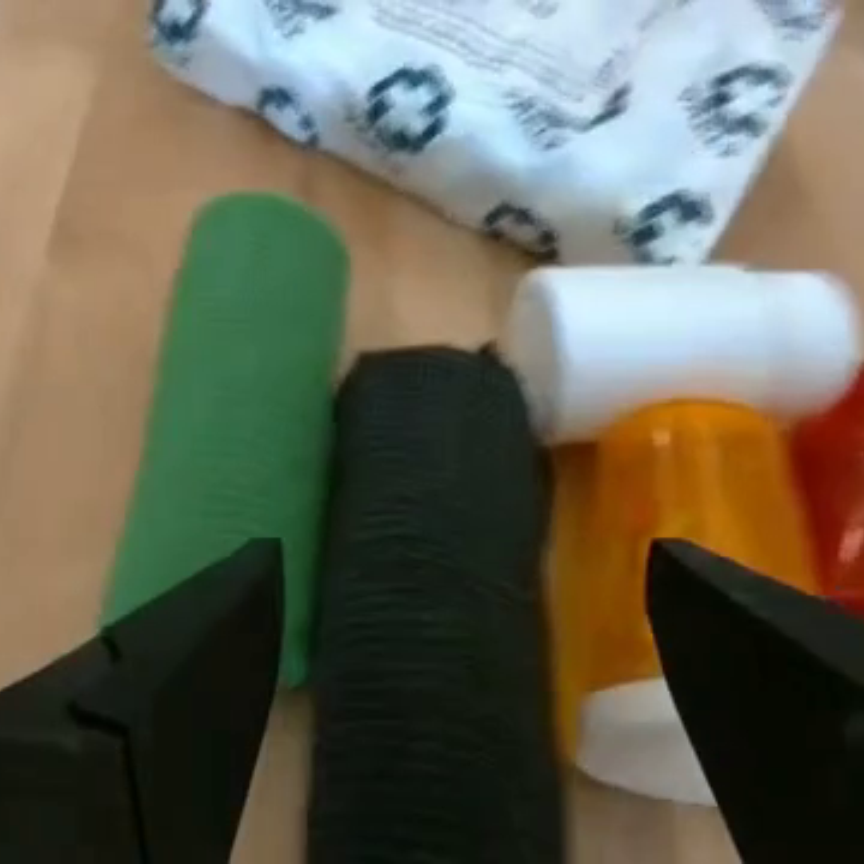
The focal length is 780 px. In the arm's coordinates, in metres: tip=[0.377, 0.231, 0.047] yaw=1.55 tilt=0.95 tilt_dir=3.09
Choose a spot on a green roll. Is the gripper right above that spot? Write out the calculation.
Green roll: at (231, 483)
Where the gripper would land: (451, 609)
Gap right in the picture ≈ -0.037 m
Gap up in the picture ≈ 0.022 m
Picture right, in the arm's axes = (cos(yaw), sin(yaw)) = (cos(1.55), sin(1.55)) = (0.021, 1.000)
Picture up, in the arm's axes = (-sin(yaw), cos(yaw)) = (-1.000, 0.021)
Move = gap right × picture right + gap up × picture up = -0.037 × (0.021, 1.000) + 0.022 × (-1.000, 0.021) = (-0.023, -0.037) m
Goal = tip + move = (0.377, 0.231) + (-0.023, -0.037) = (0.354, 0.194) m
Length of the move = √((-0.023)² + (-0.037)²) = 0.044 m
Lined up (within 0.02 m)? 0.044 ≥ 0.02, so no
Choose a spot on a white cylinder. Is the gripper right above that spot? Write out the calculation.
White cylinder: at (632, 337)
Where the gripper would land: (451, 609)
Gap right in the picture ≈ 0.039 m
Gap up in the picture ≈ 0.058 m
Picture right, in the arm's axes = (cos(yaw), sin(yaw)) = (cos(1.55), sin(1.55)) = (0.021, 1.000)
Picture up, in the arm's axes = (-sin(yaw), cos(yaw)) = (-1.000, 0.021)
Move = gap right × picture right + gap up × picture up = 0.039 × (0.021, 1.000) + 0.058 × (-1.000, 0.021) = (-0.057, 0.040) m
Goal = tip + move = (0.377, 0.231) + (-0.057, 0.040) = (0.320, 0.271) m
Length of the move = √((-0.057)² + 0.040²) = 0.070 m
Lined up (within 0.02 m)? 0.070 ≥ 0.02, so no
